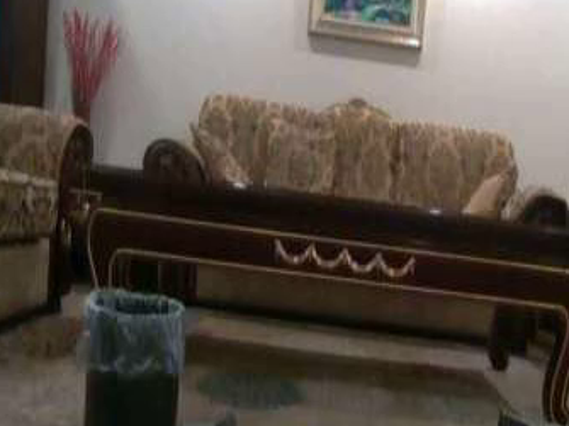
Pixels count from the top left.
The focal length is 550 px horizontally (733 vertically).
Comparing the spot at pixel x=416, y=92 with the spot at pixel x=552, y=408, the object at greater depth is the spot at pixel x=416, y=92.
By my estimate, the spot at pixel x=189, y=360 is 205 centimeters from the camera.
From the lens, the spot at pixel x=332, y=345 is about 249 centimeters away.
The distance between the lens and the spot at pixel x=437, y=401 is 186 centimeters.
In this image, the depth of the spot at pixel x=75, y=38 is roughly 371 centimeters.
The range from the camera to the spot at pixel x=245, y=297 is 288 centimeters.
